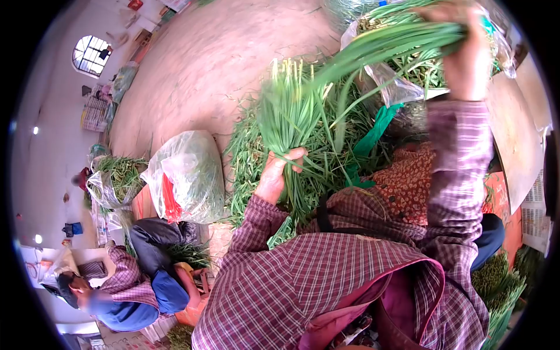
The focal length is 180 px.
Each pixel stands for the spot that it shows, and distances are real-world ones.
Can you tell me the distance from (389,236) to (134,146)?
273.3 centimetres

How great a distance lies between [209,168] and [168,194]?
0.788ft

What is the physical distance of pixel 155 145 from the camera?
1.457 m

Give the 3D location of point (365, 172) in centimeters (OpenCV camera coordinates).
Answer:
(30.6, -1.3, 63.3)

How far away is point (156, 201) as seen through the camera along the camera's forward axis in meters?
0.762

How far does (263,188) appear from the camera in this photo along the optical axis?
0.378 metres

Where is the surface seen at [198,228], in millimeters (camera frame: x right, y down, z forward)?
(-570, 345, 1058)

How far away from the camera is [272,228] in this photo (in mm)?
421

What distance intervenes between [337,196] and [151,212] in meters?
1.133

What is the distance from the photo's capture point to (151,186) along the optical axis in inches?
30.76

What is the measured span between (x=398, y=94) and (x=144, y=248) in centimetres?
120.1

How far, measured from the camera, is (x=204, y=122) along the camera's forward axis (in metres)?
1.180

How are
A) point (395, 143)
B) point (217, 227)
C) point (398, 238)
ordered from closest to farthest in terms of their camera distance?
point (398, 238)
point (395, 143)
point (217, 227)

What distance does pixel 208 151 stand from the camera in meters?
0.821

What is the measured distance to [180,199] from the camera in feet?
2.235

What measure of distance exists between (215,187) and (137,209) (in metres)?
0.783

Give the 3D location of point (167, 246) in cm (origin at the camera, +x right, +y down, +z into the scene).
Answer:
(-76.5, 45.8, 92.1)

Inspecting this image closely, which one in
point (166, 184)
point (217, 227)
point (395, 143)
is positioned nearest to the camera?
point (395, 143)

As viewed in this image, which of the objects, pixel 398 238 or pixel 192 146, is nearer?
pixel 398 238

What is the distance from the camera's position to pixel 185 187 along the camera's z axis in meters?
0.664

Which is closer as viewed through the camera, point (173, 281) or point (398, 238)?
point (398, 238)

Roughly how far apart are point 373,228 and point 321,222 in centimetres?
12.5

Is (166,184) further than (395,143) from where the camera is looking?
Yes
